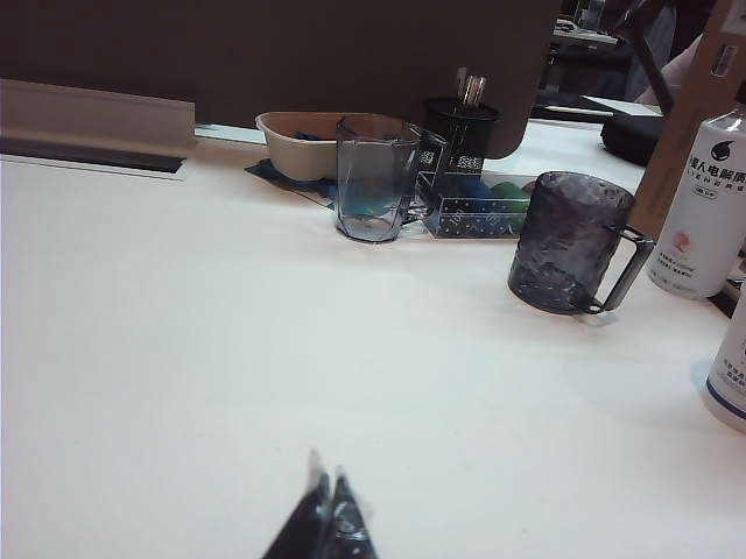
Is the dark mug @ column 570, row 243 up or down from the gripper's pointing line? Down
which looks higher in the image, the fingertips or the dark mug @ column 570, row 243 The dark mug @ column 570, row 243
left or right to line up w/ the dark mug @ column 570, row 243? Right
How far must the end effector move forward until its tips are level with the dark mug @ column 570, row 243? 29.6 centimeters
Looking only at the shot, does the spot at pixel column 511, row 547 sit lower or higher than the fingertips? Lower
